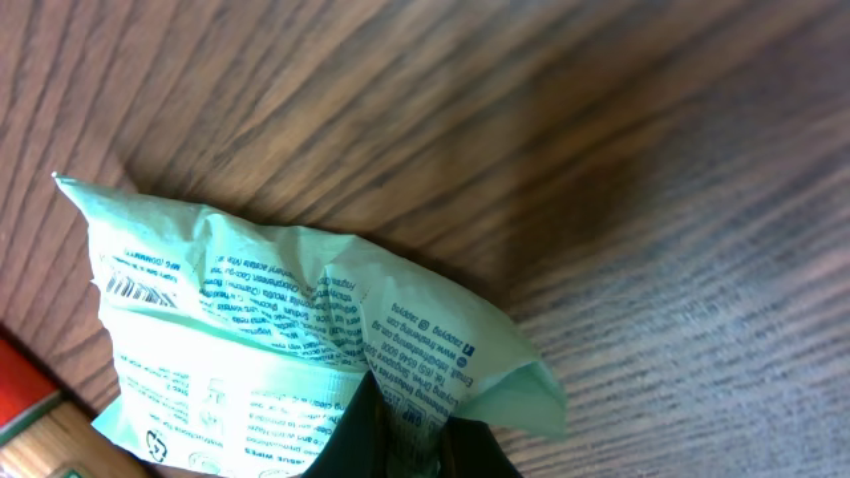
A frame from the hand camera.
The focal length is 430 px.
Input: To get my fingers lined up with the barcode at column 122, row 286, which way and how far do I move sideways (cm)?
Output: left 7.6 centimetres
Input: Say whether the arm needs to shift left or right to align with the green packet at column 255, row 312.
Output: left
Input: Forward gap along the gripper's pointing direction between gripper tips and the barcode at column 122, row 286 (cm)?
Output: around 2.2 centimetres
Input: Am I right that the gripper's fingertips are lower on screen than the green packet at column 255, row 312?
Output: yes
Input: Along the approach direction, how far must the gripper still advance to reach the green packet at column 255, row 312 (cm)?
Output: around 1.1 centimetres
